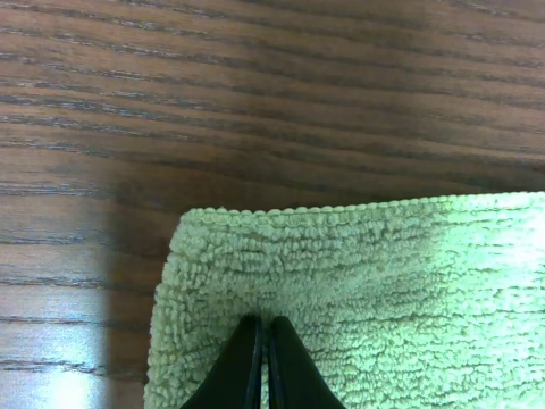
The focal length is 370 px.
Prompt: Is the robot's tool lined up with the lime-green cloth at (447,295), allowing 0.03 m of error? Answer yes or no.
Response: No.

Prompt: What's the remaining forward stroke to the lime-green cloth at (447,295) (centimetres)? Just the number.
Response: 0.9

